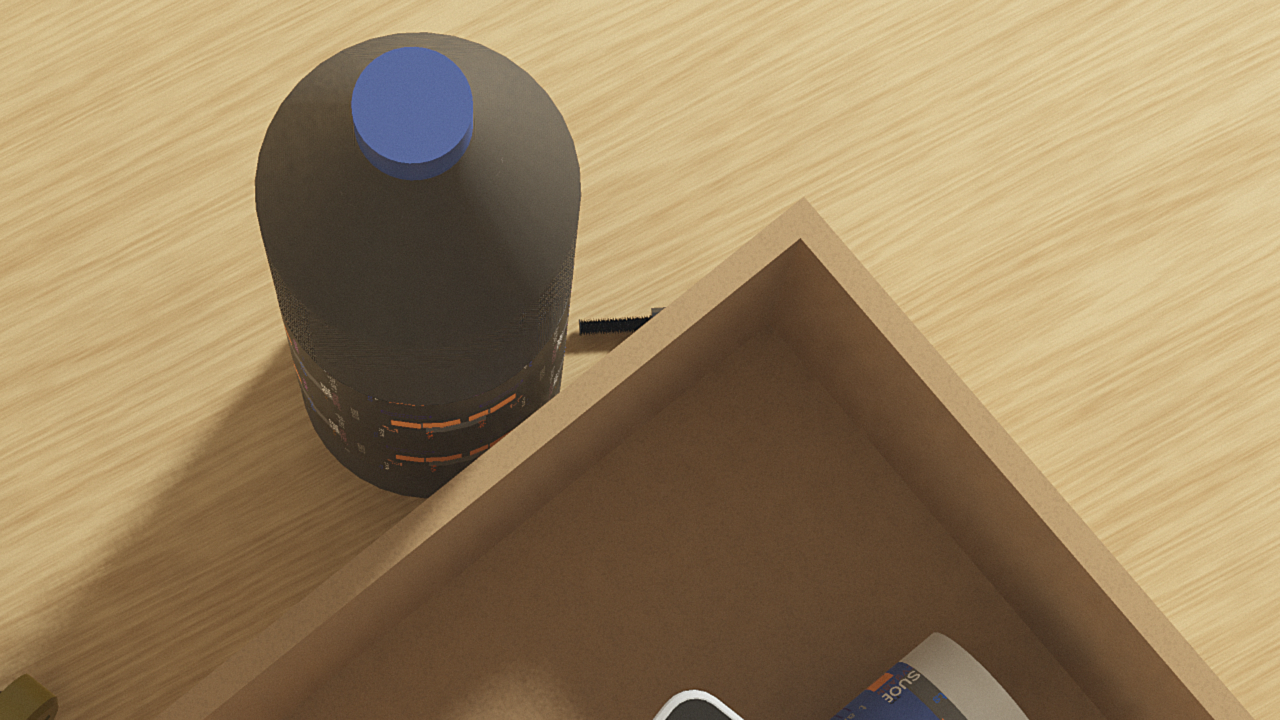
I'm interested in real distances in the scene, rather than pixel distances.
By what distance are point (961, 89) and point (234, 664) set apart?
1.118 ft

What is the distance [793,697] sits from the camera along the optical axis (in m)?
1.128

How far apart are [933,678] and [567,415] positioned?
0.492 feet

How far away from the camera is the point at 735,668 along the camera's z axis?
1.129m

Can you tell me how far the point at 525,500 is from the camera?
1095 mm

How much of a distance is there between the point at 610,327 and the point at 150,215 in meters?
0.160

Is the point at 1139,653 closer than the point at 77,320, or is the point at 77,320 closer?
the point at 1139,653

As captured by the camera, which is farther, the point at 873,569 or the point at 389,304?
the point at 873,569

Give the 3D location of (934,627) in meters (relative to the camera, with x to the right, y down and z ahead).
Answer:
(0.098, 0.089, 1.135)

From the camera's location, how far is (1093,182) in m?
1.173

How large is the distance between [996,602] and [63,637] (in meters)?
0.308

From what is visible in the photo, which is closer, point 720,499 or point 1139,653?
point 1139,653

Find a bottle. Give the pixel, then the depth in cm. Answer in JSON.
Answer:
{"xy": [420, 251], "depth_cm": 88.4}

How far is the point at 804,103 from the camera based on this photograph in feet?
3.854

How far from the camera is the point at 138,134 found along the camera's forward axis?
1162 mm

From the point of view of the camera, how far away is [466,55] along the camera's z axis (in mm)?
911

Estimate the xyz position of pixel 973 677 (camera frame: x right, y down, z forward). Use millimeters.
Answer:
(104, 99, 1072)

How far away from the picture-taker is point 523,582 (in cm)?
113.2
